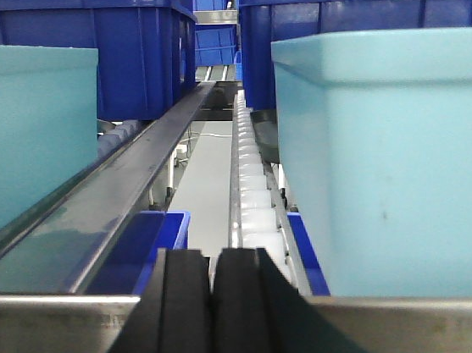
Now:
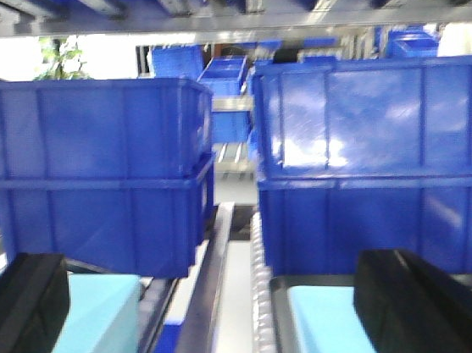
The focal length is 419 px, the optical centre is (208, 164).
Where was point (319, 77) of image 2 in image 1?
out of view
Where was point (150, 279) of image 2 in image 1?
[122, 121]
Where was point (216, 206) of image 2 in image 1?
[197, 82]
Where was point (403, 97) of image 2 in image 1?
out of view
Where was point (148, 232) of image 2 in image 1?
[117, 63]
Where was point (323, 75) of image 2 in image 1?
out of view
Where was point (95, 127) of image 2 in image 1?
out of view
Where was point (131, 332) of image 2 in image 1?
[89, 110]
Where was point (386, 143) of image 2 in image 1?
out of view
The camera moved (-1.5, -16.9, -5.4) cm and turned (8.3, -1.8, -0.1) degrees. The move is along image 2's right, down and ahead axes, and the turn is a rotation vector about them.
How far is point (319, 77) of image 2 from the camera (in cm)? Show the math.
Match in image 1: out of view, so can't triangulate
Depth ≈ 61.3 cm
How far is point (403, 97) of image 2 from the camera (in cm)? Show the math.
Match in image 1: out of view, so can't triangulate
Depth ≈ 60.7 cm
